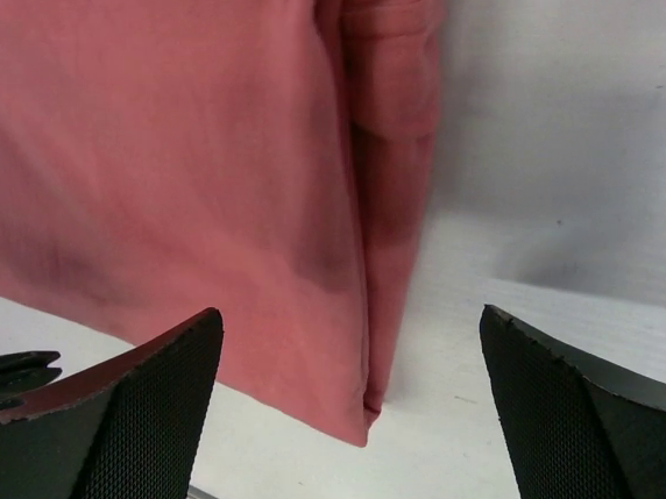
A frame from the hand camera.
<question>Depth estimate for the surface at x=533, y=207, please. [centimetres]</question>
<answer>13.5 cm</answer>
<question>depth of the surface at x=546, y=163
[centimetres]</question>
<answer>12.6 cm</answer>
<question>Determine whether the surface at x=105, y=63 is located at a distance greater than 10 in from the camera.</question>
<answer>no</answer>
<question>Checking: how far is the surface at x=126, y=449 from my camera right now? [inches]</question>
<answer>3.4 in</answer>
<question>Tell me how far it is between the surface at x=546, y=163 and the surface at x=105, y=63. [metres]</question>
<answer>0.137 m</answer>
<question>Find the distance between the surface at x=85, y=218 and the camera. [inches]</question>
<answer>8.3 in</answer>
